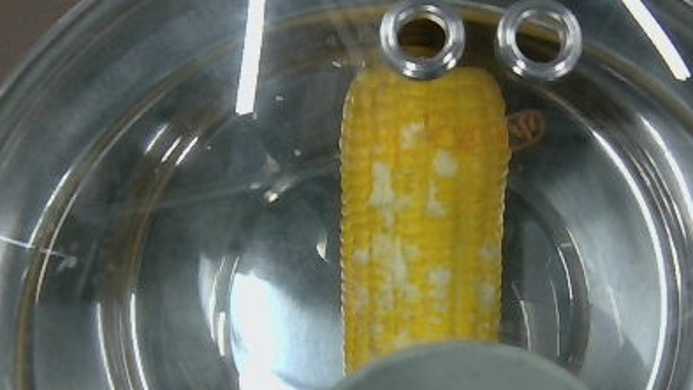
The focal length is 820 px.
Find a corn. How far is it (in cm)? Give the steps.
Position in the image: (424, 143)
Edges: (342, 219), (502, 219)
Span in the image = 502 - 342 = 160 px
True span ~ 4.7 cm
Distance from the camera = focal length * true span / span in the image = 820 * 4.7 / 160 = 24.1 cm
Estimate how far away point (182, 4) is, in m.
0.19
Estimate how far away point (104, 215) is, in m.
0.23
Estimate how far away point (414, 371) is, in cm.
15.4
